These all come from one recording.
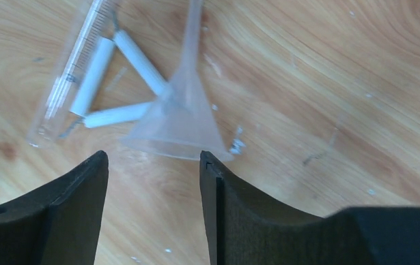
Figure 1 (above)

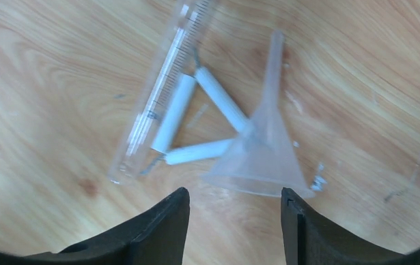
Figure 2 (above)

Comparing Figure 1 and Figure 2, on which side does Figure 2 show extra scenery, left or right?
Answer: left
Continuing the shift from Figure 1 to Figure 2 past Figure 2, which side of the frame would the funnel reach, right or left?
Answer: right
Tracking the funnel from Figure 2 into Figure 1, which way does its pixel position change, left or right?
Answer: left
